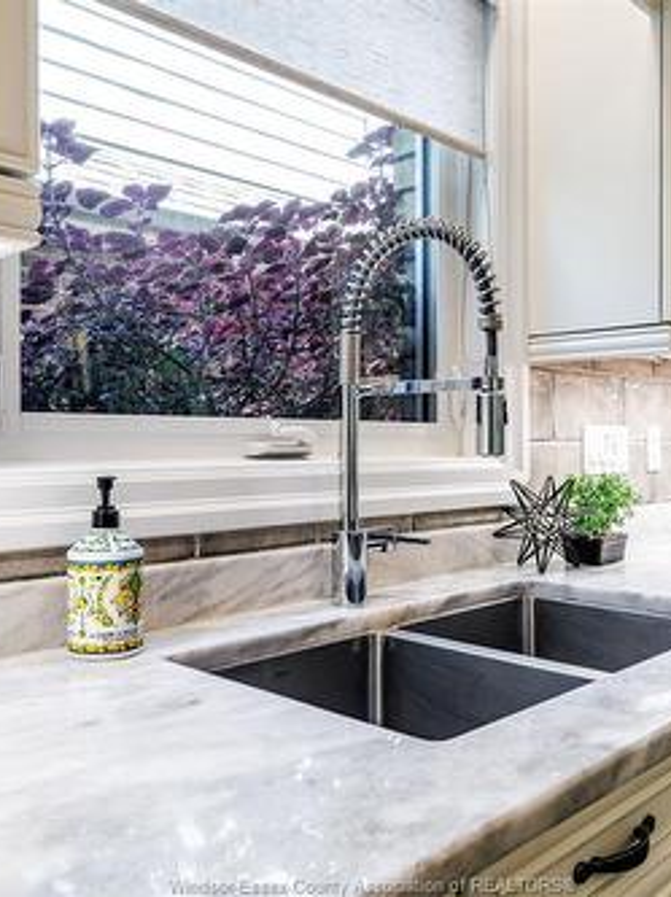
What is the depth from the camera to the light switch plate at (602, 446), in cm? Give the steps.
Opposite edges: (605, 425), (605, 473)
Physical size parallel to the image plane ≈ 11.1 cm
Apparent size = 473 − 425 = 48 px
Focal length ≈ 840 px
Distance = focal length × physical size / apparent size = 840 × 11.1 / 48 = 194.2 cm
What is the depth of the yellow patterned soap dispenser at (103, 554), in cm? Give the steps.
Opposite edges: (104, 475), (104, 656)
Physical size parallel to the image plane ≈ 20.0 cm
Apparent size = 656 − 475 = 181 px
Distance = focal length × physical size / apparent size = 840 × 20.0 / 181 = 92.8 cm
